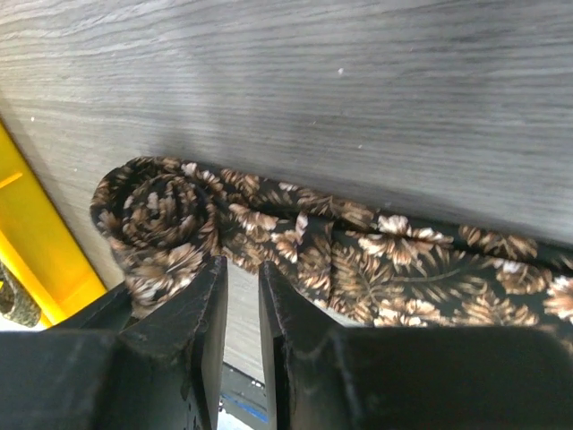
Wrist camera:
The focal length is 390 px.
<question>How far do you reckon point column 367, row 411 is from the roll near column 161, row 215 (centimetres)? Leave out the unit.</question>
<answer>15.2</answer>
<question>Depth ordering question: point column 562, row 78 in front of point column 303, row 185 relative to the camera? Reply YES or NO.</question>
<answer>YES</answer>
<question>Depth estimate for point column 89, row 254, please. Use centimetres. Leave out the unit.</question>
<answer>36.6</answer>
